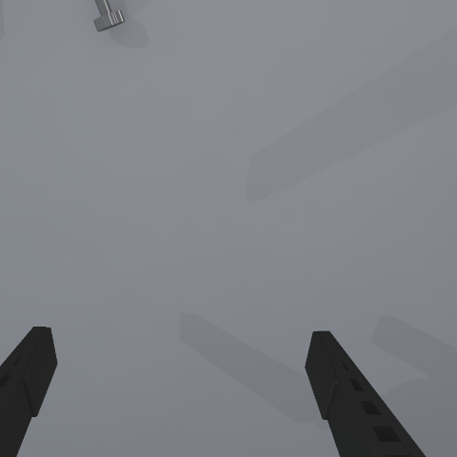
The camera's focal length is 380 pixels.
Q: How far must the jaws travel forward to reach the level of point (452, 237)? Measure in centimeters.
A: Estimated 5.2 centimeters.
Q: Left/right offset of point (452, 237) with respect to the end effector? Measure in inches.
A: 4.7 inches to the right, more or less.
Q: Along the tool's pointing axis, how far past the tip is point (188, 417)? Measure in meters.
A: Around 0.044 meters to go.
